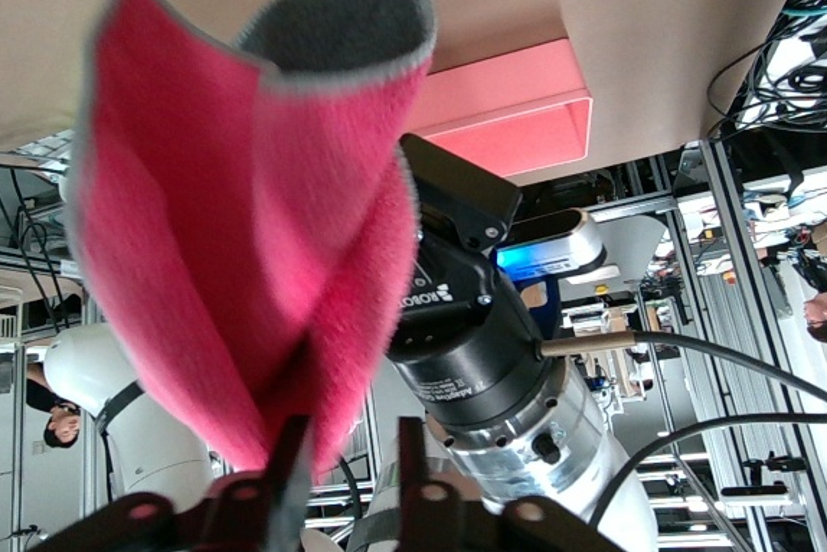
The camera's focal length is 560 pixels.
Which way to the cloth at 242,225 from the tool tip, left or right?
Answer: Left.
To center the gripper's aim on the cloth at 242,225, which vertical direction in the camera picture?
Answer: Up.
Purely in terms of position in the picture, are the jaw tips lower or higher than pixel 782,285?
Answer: Lower.
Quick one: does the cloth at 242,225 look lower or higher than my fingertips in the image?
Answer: Higher.
